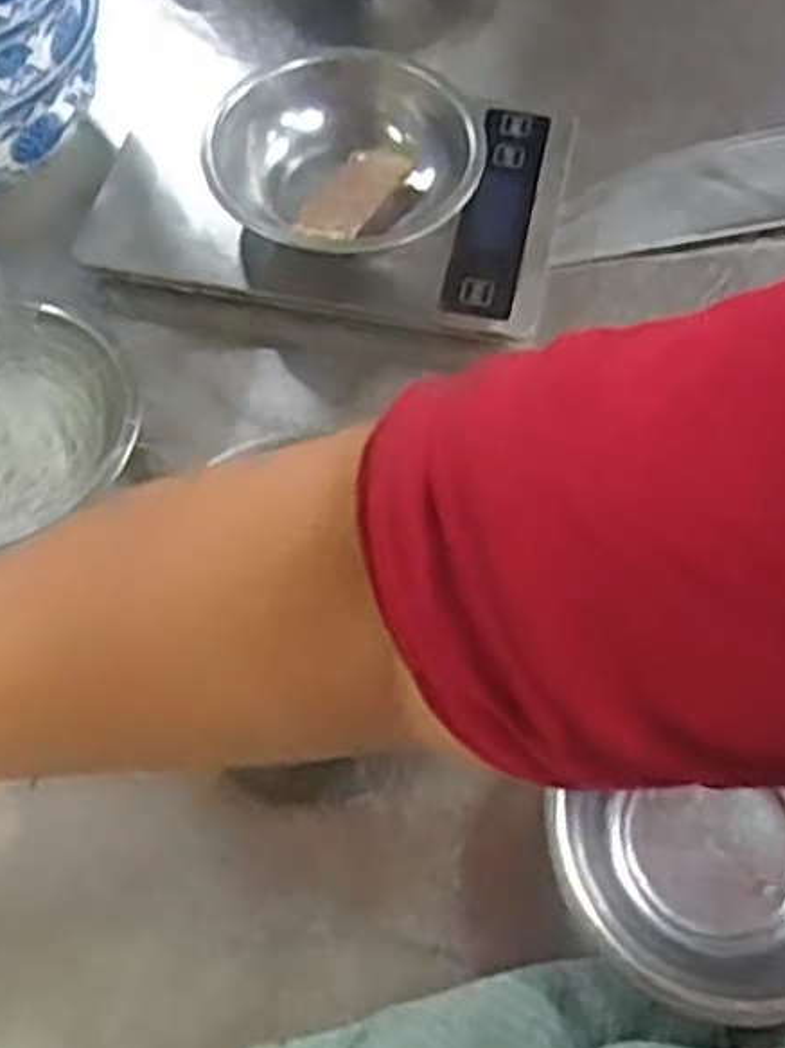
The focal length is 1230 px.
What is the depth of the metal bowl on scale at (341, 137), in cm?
61.2
